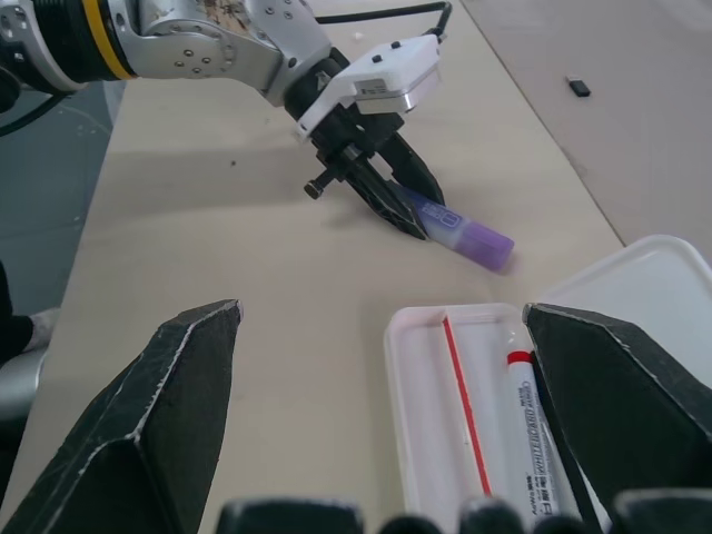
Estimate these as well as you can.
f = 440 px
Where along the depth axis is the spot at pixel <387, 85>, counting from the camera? About 0.241 m
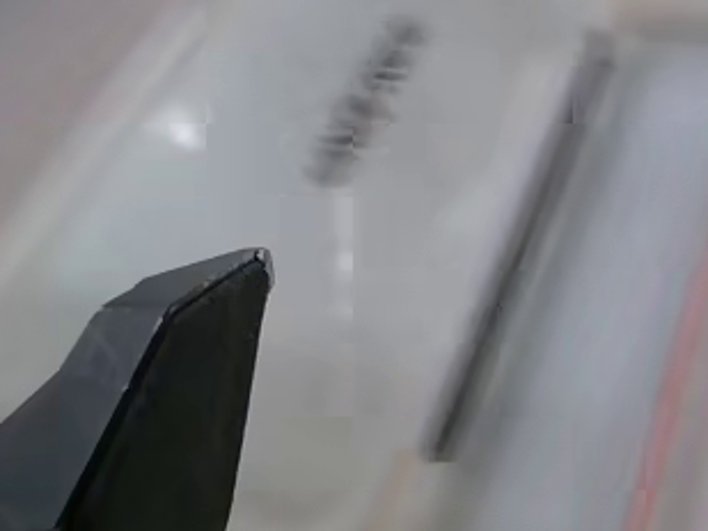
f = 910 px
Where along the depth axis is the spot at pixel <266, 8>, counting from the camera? About 0.202 m
